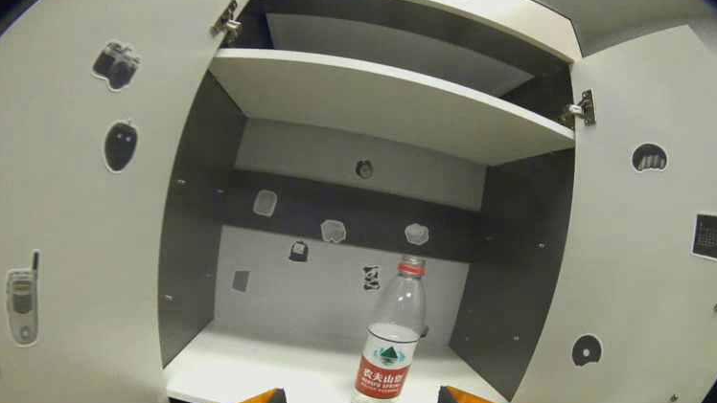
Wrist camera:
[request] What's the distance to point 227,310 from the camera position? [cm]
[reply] 51 cm.
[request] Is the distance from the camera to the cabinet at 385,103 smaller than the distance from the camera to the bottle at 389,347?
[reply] No.
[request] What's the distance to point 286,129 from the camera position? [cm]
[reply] 57 cm.
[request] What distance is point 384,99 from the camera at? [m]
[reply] 0.39 m.
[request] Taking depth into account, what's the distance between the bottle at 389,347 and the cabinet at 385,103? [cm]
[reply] 35 cm.
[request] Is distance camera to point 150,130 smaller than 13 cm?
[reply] No.
